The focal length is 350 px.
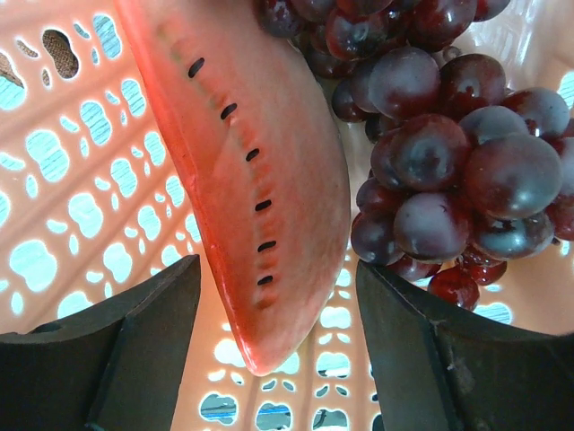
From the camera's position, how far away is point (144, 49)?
0.315ft

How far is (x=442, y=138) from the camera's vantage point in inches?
3.69

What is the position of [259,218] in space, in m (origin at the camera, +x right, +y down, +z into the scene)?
(-0.008, 0.000, 0.122)

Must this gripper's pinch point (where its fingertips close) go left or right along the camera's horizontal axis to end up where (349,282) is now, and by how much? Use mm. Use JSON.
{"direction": "right", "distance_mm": 35}

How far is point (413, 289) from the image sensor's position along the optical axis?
102 mm

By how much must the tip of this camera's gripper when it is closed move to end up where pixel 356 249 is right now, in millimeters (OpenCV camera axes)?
(29, -7, -22)

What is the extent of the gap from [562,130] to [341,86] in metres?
0.076

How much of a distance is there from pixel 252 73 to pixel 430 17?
0.055 meters

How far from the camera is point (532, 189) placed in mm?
82

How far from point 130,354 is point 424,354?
67mm

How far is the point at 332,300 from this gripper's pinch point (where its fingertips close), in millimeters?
37

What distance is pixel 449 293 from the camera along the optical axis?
0.137m

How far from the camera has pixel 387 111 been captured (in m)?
0.113

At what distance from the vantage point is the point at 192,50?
10.3 centimetres

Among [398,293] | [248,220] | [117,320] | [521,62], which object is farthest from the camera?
[521,62]

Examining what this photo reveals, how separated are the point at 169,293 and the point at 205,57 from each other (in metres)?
0.073

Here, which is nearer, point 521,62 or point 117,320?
point 117,320

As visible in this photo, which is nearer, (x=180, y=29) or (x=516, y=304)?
(x=180, y=29)

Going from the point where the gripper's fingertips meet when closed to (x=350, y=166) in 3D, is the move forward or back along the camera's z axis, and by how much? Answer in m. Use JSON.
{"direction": "forward", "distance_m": 0.019}

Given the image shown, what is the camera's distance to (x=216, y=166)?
0.362 ft

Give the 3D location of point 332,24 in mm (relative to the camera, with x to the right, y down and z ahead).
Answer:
(15, -59, 107)

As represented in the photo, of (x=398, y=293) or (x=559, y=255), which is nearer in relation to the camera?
(x=398, y=293)

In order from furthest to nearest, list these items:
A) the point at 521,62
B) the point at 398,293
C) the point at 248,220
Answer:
the point at 521,62 > the point at 248,220 > the point at 398,293

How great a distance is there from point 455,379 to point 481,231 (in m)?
0.048

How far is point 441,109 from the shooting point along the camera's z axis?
11.0 centimetres

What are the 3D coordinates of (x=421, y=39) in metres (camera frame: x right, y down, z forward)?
(0.042, -0.054, 0.105)

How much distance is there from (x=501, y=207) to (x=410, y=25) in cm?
6.0
